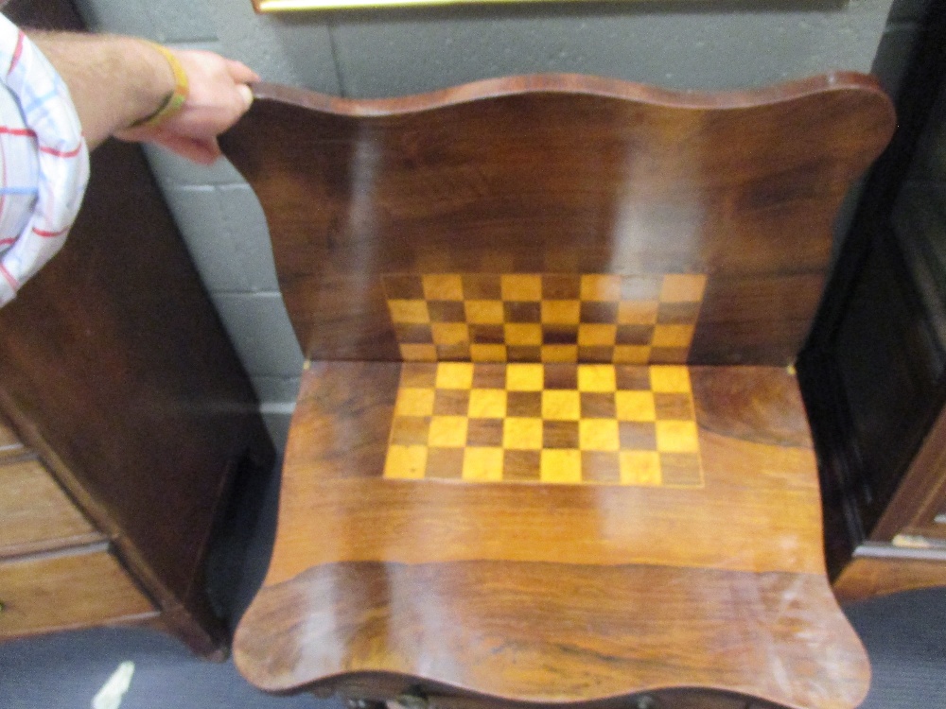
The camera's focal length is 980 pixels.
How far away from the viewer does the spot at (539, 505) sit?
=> 105.0cm
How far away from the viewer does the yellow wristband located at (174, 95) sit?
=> 90.1cm
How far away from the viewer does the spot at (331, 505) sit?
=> 106.8cm
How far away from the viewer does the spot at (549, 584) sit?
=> 98.7cm
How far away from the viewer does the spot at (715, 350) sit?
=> 113.9cm
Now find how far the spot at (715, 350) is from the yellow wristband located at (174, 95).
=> 65.1cm
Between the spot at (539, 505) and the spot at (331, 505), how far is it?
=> 22.7cm
